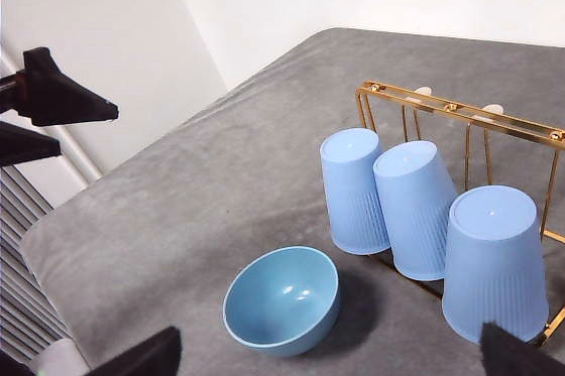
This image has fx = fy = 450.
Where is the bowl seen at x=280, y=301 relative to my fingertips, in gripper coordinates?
5.5 cm to the left, 18.0 cm down and 32.9 cm forward
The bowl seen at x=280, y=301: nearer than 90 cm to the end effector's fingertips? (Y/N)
Y
